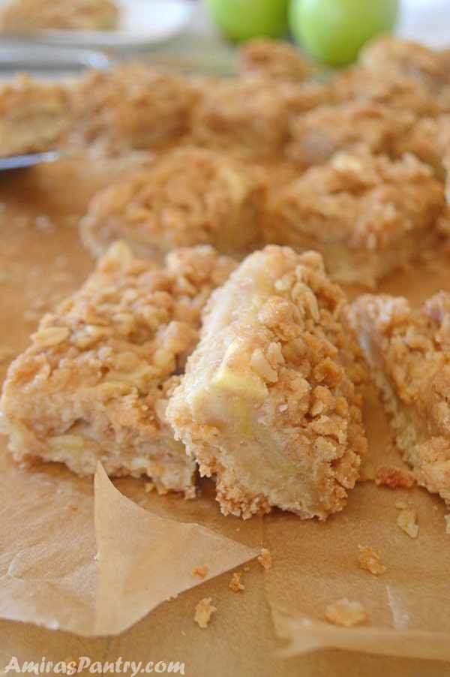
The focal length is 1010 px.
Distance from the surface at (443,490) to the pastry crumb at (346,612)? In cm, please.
4.1 cm
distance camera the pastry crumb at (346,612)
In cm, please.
20.9 cm
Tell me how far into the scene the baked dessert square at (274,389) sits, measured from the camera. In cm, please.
21.7 cm
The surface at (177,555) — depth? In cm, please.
21.9 cm
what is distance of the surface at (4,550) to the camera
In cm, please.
22.9 cm
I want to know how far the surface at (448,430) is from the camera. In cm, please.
23.1 cm
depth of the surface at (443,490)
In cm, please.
23.2 cm
